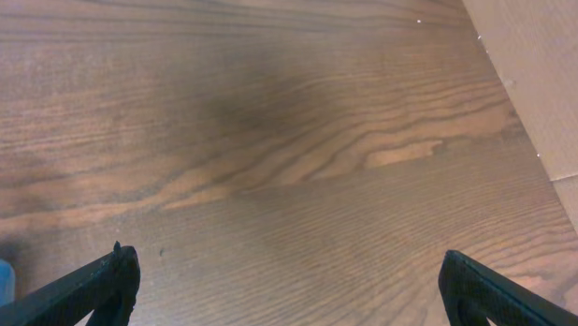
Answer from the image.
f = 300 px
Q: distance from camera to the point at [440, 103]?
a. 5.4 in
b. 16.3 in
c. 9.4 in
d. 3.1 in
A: b. 16.3 in
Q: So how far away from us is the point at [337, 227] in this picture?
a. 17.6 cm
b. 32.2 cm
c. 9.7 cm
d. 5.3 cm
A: b. 32.2 cm
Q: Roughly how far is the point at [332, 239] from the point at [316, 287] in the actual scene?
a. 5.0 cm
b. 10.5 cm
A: a. 5.0 cm
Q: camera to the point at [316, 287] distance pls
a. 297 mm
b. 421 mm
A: a. 297 mm
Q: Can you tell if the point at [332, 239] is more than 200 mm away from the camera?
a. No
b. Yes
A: b. Yes
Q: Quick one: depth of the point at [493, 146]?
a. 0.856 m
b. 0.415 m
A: b. 0.415 m
